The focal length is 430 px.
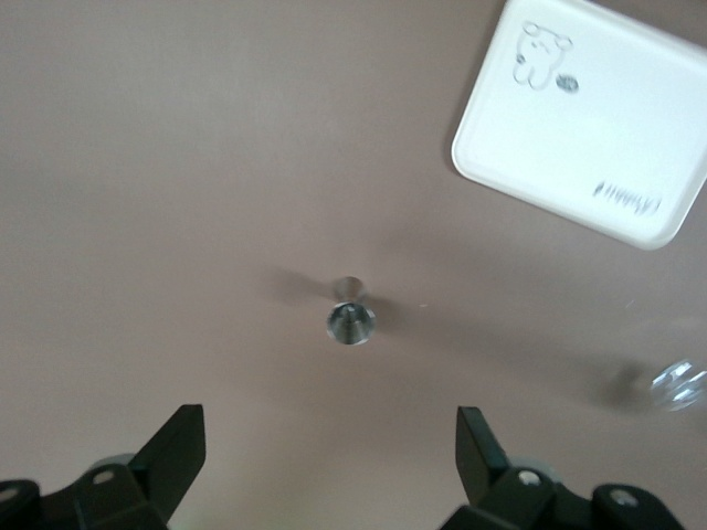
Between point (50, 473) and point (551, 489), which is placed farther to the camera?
point (50, 473)

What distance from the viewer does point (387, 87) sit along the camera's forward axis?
493mm

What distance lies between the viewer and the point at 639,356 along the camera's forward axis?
1.911 ft

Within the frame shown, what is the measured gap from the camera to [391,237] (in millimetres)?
535

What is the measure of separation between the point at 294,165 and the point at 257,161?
0.142 ft

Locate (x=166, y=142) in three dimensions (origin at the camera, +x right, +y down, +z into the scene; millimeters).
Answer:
(-224, -149, 500)

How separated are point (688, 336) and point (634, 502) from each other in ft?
2.049

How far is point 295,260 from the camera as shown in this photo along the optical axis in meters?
0.539

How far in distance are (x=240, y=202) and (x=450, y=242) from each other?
0.864ft

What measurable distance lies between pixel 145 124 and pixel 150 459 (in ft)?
1.570

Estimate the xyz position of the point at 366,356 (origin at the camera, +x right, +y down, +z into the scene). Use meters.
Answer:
(0.012, 0.115, 0.571)

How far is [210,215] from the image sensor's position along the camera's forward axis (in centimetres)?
52.2

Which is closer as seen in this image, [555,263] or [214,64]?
[214,64]

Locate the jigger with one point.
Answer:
[350,320]

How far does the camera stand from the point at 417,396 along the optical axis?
58.8 cm

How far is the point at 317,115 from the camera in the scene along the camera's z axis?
0.498 metres

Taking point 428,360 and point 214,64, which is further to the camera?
point 428,360

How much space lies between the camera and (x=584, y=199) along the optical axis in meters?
0.527
